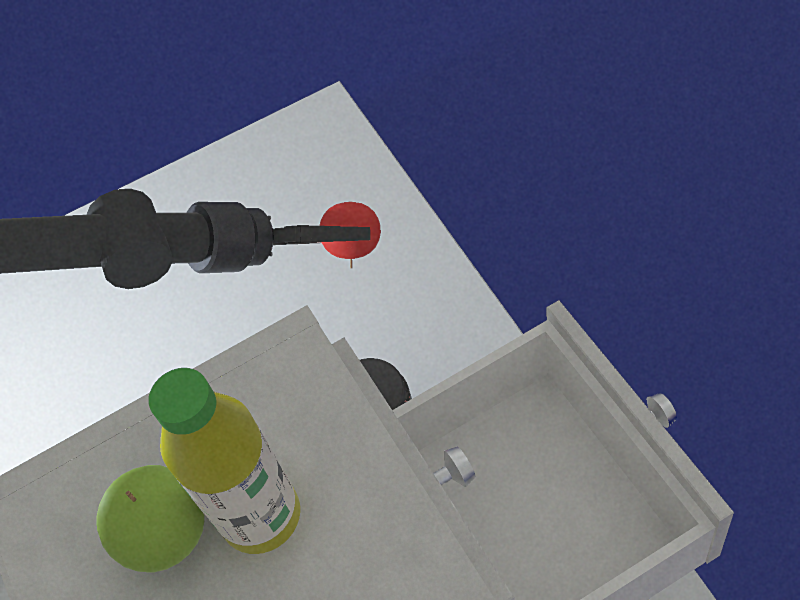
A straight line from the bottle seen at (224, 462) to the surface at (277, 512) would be 0.08 metres long.
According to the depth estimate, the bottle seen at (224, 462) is 0.54 metres from the camera.
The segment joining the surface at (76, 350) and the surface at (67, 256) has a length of 0.52 metres.
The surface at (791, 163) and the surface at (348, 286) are 1.58 metres apart.
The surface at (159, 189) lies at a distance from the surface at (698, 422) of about 1.28 metres.
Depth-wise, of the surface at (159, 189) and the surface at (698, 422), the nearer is the surface at (159, 189).
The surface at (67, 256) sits 0.93 metres from the camera.
